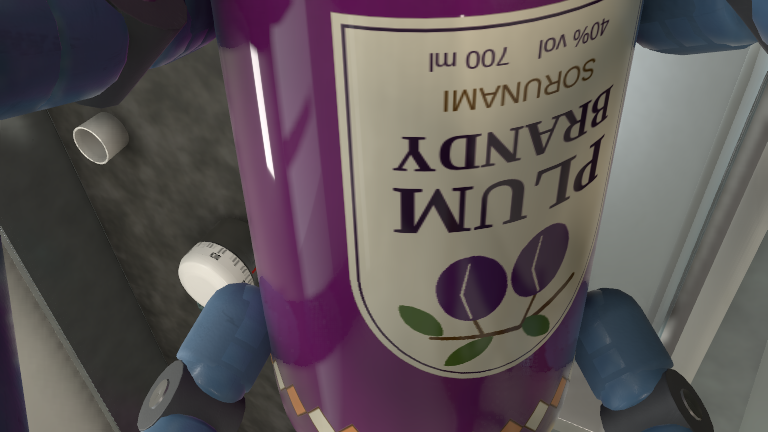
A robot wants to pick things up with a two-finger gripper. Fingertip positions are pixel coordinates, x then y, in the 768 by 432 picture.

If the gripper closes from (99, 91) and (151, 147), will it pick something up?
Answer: No

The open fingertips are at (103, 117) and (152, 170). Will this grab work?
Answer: No

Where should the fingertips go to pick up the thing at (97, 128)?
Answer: [[84, 104], [131, 159]]

